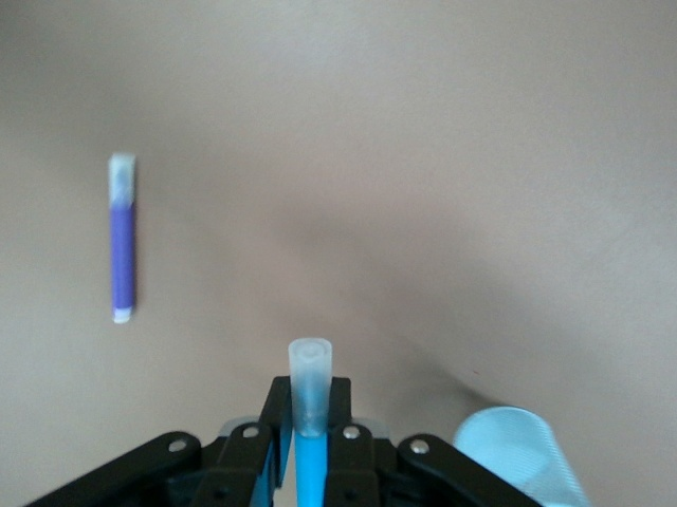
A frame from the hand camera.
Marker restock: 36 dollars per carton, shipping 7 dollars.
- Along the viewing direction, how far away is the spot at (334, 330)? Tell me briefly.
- Its depth is about 332 mm.
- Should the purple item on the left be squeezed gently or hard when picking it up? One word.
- Gently
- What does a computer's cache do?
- It keeps frequently used data close at hand so it can be accessed faster.
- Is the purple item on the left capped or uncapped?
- It looks capped, with a whitish cap on its upper end.
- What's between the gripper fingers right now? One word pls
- Marker
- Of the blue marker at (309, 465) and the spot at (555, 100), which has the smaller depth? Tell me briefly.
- The closer one is the blue marker at (309, 465).
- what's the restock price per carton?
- 36 dollars
